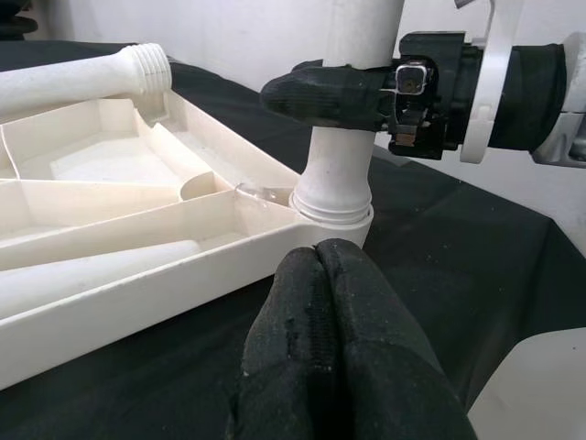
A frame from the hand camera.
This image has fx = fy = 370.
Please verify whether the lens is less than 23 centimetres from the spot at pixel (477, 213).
No.

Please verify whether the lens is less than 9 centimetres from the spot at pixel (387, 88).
No.

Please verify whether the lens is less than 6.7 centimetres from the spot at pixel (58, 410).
No.

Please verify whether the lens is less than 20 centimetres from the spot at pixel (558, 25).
No.

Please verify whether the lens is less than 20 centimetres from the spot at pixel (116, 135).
No.

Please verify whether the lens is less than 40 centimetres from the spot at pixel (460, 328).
Yes.

